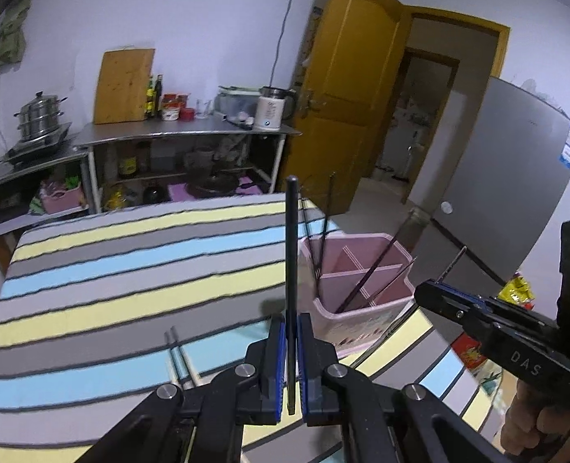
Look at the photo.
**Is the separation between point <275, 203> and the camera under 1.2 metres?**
yep

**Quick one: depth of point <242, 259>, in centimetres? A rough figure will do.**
45 centimetres

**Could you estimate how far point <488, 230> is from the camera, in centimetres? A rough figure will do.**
81 centimetres

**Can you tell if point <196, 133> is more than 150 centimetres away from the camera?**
nope

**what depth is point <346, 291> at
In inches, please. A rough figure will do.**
12 inches

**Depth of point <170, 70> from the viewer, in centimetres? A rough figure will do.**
115 centimetres

